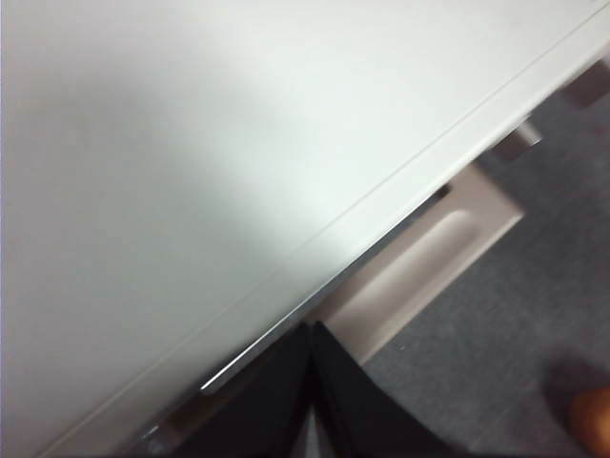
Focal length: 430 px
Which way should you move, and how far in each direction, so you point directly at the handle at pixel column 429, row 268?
Right: 3.7 cm / up: 0.9 cm
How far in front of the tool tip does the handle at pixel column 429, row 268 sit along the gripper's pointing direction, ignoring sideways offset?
2.4 cm
